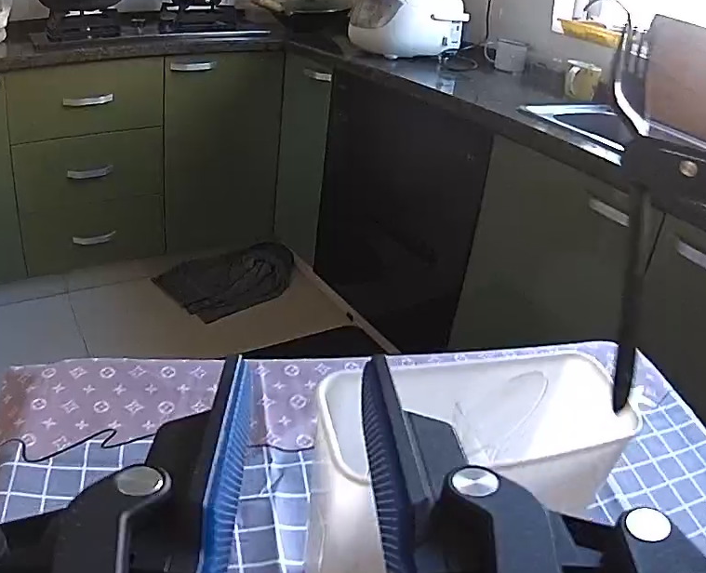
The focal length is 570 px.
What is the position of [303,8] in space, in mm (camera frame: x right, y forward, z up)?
(-155, 1765, 933)

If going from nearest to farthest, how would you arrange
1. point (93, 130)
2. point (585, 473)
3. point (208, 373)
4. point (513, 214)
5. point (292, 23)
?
1. point (585, 473)
2. point (208, 373)
3. point (513, 214)
4. point (93, 130)
5. point (292, 23)

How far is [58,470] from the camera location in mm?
355

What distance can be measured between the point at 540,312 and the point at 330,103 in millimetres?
847

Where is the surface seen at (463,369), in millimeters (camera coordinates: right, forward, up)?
(52, 266, -40)

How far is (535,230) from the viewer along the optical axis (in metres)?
1.08

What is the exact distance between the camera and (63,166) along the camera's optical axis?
1.49 m

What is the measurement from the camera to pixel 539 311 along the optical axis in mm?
1118

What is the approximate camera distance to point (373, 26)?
1446 millimetres

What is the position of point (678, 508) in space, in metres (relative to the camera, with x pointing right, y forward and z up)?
(0.263, 0.382, -0.182)

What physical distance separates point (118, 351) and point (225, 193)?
64.8cm

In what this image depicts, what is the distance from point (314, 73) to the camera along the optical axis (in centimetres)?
159.2

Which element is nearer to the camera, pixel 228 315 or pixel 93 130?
pixel 93 130

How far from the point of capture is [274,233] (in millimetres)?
2058

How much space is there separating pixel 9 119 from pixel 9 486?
135.6 cm

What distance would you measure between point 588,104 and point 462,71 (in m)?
0.35

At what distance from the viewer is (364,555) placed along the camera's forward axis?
234mm

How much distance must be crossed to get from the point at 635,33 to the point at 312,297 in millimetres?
1306

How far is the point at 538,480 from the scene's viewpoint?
22.7cm

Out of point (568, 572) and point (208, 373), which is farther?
point (208, 373)

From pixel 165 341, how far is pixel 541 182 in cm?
113.4

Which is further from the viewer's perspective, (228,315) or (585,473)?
(228,315)

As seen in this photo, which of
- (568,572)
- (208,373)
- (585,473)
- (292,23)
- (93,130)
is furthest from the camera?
(292,23)
